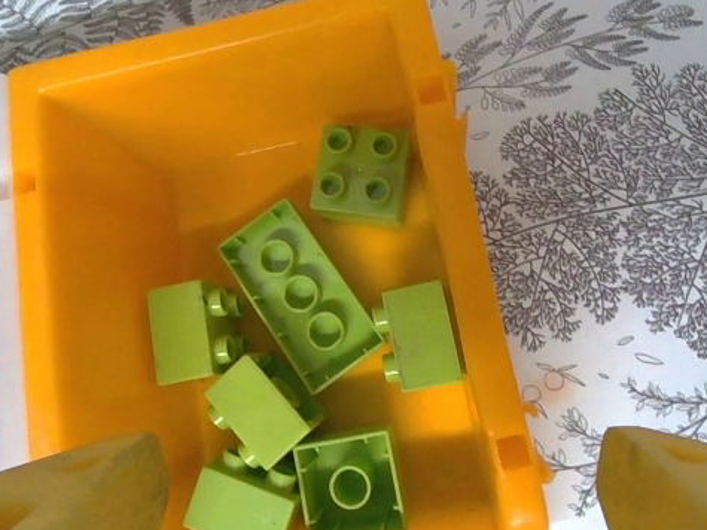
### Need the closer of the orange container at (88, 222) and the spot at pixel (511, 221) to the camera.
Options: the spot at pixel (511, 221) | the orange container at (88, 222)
the orange container at (88, 222)

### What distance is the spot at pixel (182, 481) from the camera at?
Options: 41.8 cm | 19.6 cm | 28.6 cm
19.6 cm

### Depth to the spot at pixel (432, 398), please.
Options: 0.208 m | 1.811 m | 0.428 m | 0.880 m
0.208 m

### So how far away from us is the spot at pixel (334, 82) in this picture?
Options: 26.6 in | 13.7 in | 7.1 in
7.1 in

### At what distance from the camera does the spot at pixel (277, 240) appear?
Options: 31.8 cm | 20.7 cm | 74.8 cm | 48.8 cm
20.7 cm

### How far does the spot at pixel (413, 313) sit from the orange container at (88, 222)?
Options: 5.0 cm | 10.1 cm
10.1 cm

